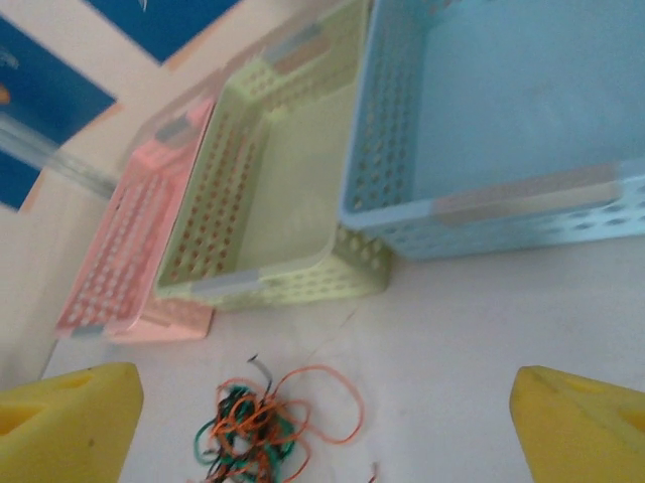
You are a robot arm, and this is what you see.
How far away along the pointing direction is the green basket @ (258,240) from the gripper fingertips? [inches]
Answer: Still 12 inches.
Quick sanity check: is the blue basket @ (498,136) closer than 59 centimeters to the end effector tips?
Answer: yes
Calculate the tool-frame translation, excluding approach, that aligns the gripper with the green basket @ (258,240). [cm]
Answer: Shift 7 centimeters left and 12 centimeters down.
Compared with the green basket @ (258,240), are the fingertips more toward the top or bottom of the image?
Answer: The fingertips are nearer the bottom of the image than the green basket @ (258,240).
